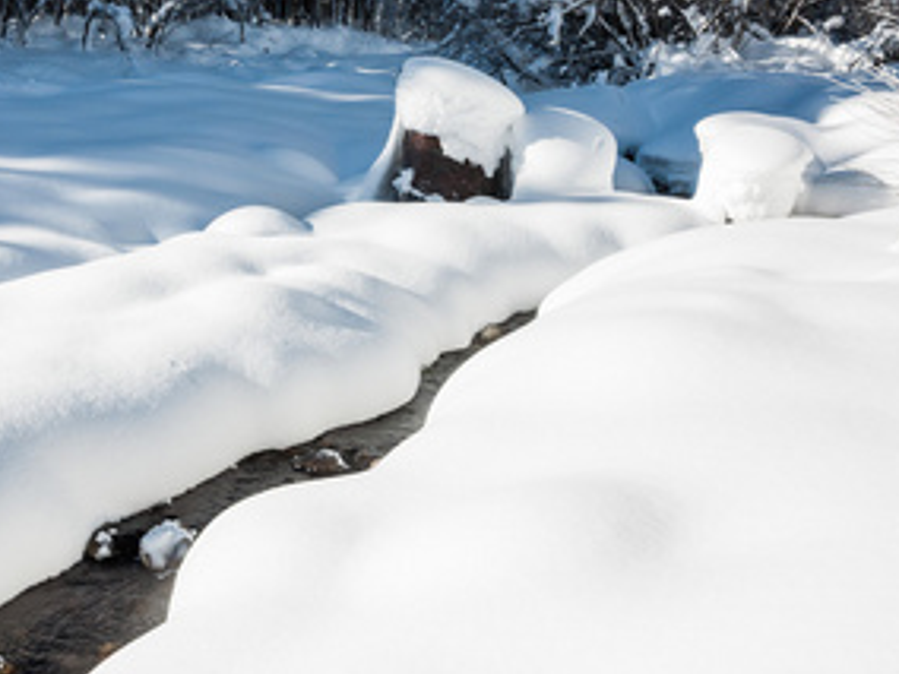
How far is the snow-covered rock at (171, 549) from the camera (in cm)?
286.1
